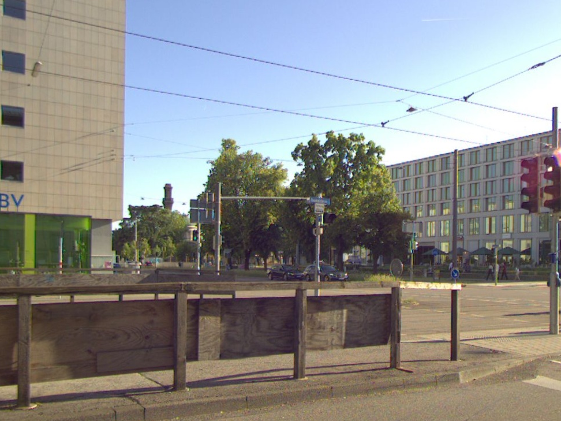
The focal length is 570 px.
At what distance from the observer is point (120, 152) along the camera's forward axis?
1571 inches

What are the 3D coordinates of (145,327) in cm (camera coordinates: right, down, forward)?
(-134, 111, 559)

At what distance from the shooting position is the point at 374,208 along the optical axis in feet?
197

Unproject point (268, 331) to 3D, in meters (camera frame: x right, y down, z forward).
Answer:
(-0.13, 1.30, 6.28)

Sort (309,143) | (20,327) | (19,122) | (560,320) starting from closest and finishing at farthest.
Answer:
(20,327) < (560,320) < (19,122) < (309,143)

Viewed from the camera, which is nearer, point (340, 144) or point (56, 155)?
point (56, 155)

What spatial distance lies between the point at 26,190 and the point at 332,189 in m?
36.7

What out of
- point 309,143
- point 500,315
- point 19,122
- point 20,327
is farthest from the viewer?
point 309,143

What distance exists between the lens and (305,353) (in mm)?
8021

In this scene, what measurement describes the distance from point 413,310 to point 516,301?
5816 mm

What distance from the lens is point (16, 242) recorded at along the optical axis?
121ft

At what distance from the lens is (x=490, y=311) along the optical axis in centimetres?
1588

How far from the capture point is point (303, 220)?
70.0 m

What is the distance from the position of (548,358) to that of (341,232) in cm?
5459

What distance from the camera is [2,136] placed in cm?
3642

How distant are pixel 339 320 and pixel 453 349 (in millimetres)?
2268

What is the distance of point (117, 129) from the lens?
39.9 m

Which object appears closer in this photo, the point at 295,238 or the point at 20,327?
the point at 20,327

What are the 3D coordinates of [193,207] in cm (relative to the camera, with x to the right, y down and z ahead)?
(-529, -18, 3506)

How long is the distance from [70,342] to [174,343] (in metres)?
0.98

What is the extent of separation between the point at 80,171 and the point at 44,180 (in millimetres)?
2337

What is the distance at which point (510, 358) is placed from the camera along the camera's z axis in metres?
8.03

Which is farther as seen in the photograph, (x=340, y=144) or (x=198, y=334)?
(x=340, y=144)
